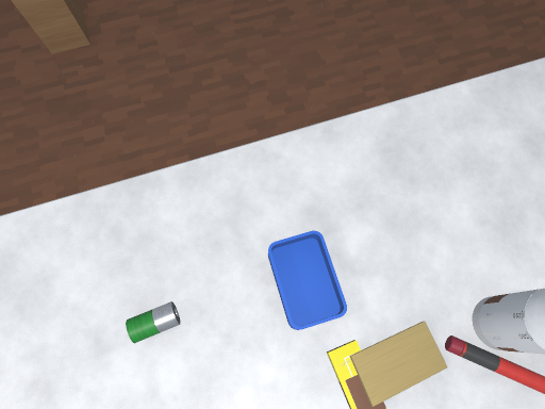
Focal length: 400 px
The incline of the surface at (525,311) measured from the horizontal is 90 deg.
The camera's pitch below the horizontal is 73 deg.
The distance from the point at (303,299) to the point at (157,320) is 6.2 inches.
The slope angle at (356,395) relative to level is 0 deg.
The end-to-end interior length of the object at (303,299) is 3.5 inches.
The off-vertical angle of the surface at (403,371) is 80 deg.
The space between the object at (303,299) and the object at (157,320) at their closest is 4.4 inches.
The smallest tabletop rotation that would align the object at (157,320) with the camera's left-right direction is 22 deg.
